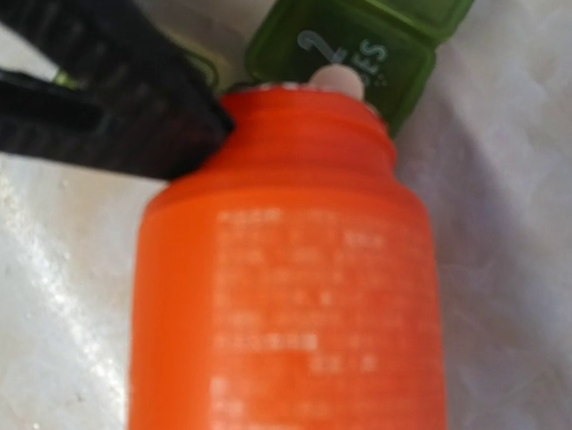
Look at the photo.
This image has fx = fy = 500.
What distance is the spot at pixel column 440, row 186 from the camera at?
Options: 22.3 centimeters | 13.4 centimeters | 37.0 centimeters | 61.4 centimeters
13.4 centimeters
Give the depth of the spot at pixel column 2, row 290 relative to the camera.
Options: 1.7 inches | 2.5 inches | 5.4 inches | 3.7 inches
5.4 inches
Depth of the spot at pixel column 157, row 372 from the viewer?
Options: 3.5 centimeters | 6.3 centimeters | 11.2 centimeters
6.3 centimeters
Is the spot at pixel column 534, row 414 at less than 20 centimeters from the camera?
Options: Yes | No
Yes
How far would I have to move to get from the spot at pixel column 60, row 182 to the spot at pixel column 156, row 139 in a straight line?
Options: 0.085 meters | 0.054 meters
0.085 meters
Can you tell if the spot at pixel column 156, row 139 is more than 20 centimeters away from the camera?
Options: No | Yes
No
